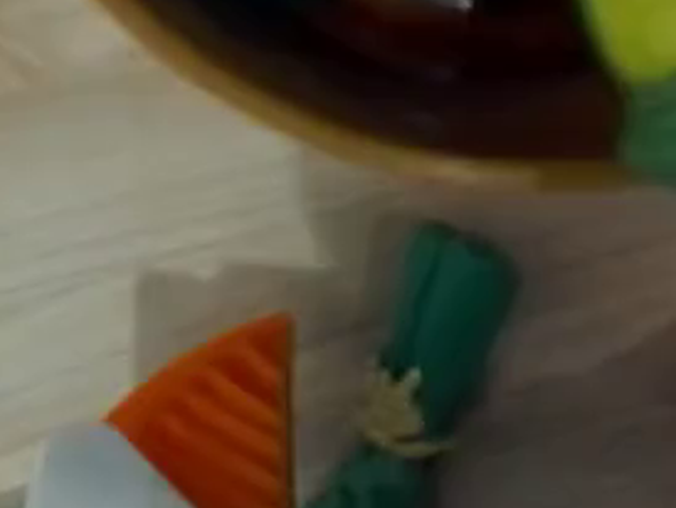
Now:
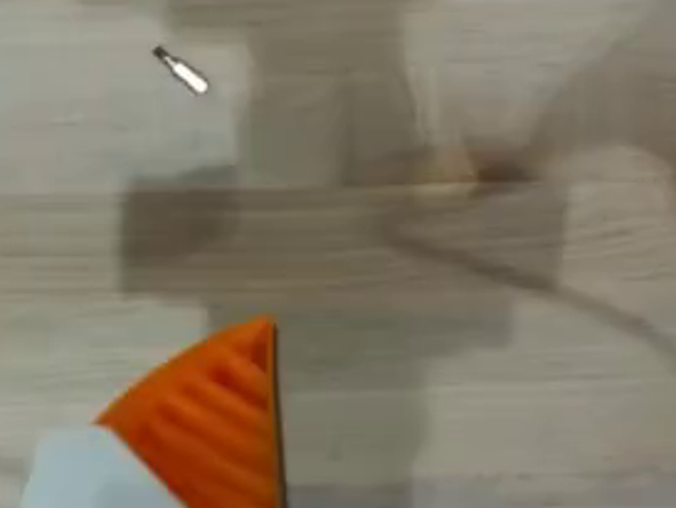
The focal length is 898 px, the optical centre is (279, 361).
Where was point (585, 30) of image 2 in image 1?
out of view
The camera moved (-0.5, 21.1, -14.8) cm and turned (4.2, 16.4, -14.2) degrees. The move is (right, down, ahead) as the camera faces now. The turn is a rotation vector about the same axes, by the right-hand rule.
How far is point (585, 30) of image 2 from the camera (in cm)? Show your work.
Match in image 1: out of view, so can't triangulate
Depth by eye ≈ 37.5 cm
